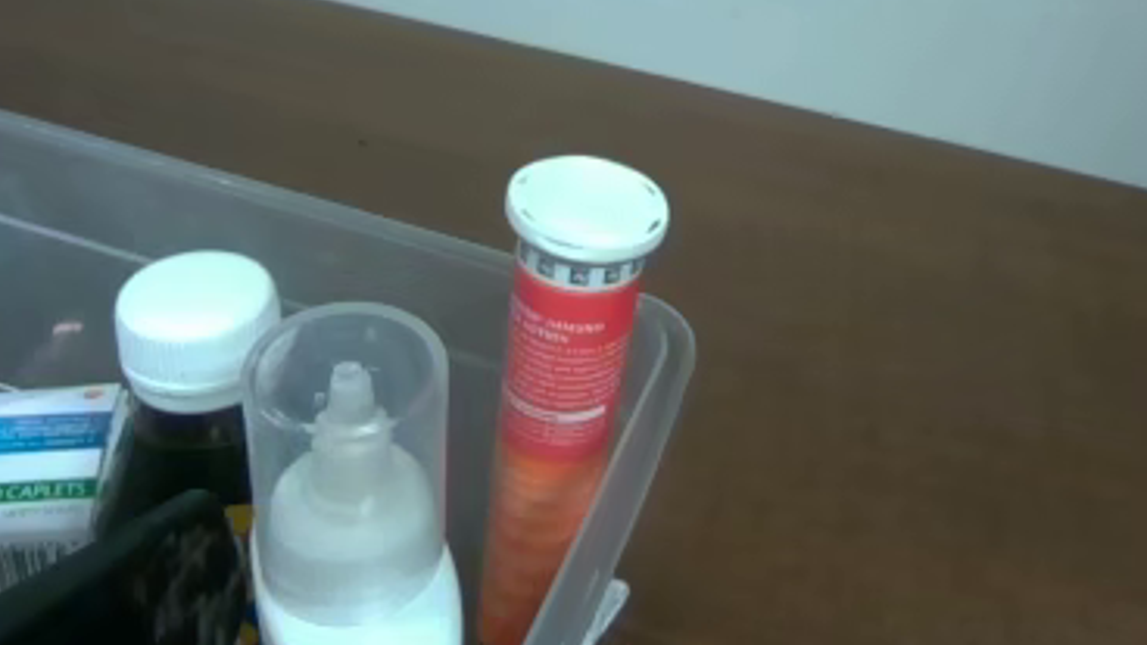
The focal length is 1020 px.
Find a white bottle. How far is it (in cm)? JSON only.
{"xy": [347, 366], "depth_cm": 16.3}
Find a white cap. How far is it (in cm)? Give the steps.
Position in the image: (194, 303)
Edges: (197, 253), (197, 412)
Span in pixels = 412 − 253 = 159 px
Actual span ≈ 3.4 cm
Depth = focal length × actual span / span in pixels = 1020 × 3.4 / 159 = 21.8 cm
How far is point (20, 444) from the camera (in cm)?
25.7
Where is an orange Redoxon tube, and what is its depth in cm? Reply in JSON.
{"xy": [584, 207], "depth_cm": 21.8}
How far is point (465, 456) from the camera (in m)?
0.292
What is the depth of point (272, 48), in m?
0.591
